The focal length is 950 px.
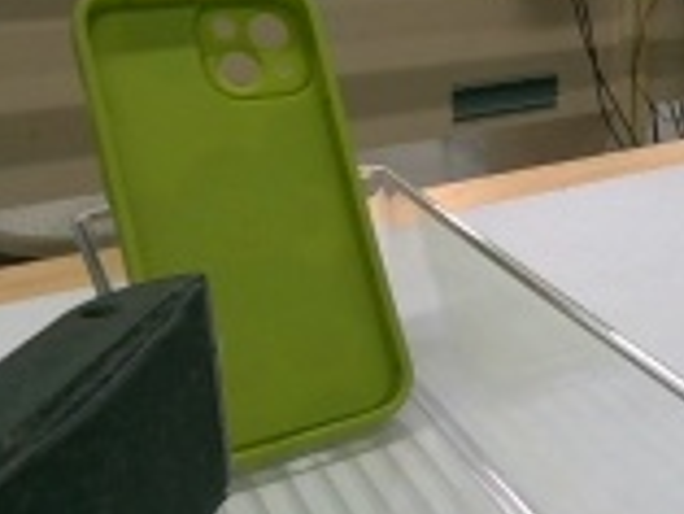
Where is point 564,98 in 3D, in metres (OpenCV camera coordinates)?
(0.415, -0.300, 1.738)

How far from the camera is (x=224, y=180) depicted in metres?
0.317

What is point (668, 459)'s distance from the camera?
0.201 metres

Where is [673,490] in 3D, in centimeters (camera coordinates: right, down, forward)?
(7.4, 5.3, 20.4)

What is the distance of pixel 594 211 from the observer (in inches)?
18.88

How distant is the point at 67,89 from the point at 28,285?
1012 mm

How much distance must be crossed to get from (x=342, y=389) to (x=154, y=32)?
128 mm

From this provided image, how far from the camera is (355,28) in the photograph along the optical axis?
1.554m

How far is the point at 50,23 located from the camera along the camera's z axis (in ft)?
4.635

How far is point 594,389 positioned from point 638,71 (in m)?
1.677

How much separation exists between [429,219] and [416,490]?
0.268 ft

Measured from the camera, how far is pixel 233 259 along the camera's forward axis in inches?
12.29

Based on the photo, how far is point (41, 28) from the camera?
4.635ft

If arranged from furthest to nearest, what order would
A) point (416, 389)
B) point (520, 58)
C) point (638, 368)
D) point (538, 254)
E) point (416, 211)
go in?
point (520, 58) > point (538, 254) > point (416, 389) > point (416, 211) > point (638, 368)

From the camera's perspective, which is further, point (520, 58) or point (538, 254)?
point (520, 58)

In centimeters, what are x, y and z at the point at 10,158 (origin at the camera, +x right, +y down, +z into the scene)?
(-44.7, -13.8, 146.8)

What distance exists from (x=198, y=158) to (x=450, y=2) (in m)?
1.354

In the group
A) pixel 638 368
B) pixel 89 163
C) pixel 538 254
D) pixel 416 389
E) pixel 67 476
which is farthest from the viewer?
pixel 89 163

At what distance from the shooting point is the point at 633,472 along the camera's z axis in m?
0.220

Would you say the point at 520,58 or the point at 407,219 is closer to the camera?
the point at 407,219

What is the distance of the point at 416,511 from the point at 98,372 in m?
0.210

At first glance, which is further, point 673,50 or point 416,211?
point 673,50

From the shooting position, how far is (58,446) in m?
0.070
